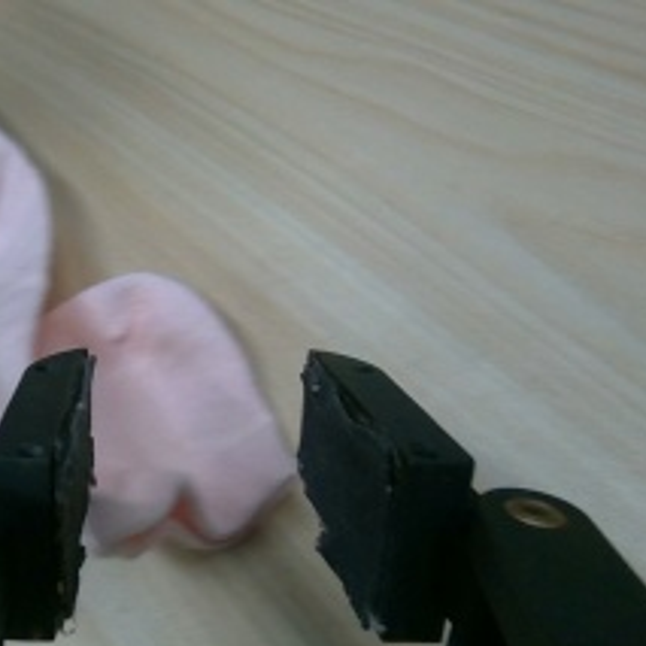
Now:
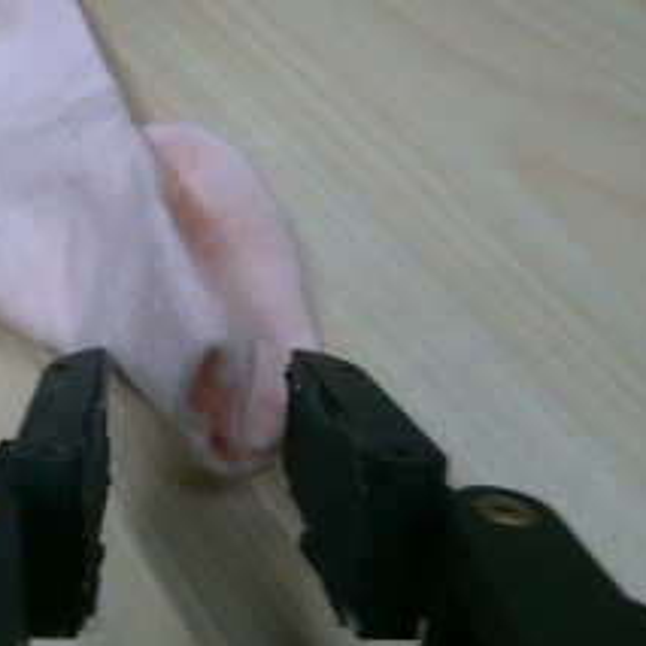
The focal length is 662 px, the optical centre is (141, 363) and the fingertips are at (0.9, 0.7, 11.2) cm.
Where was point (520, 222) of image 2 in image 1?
[517, 272]
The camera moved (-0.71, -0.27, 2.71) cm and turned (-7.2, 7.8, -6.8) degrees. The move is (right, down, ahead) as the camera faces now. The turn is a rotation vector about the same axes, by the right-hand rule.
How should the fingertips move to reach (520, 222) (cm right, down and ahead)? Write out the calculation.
Match in image 1: (517, 272)
Lens distortion: small
Corrected for the turn = (517, 272) rotated by (7.2, -7.8, 6.8) degrees = (424, 233)
Parallax in x = 424 - 520 = -96 px
Pixels from centre = 424 - 141 = 283 px
Depth = (focal length × move right - pixels from centre × move ahead) / parallax = (662 × (-0.71) - 283 × 2.71) / (-96) = (-470.02 - 766.93) / (-96) = -1236.95 / (-96) = 12.9 cm
Right of the camera = (x - centre x) × depth / focal length = (520 - 141) × 12.9 / 662 = 7.4 cm
Down from the camera = (y - centre y) × depth / focal length = (222 - 363) × 12.9 / 662 = -2.7 cm
Offset = (right, down, depth) - fingertips = (7.4, -2.7, 12.9) - (0.9, 0.7, 11.2) = (6.5, -3.4, 1.7) cm
Is that point where the fingertips would close? no
